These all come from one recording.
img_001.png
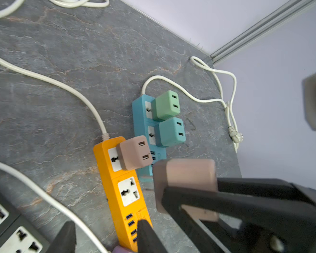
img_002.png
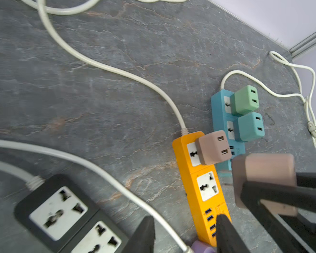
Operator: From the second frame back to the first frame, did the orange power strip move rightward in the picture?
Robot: no
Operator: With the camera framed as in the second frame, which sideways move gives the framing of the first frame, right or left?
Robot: right
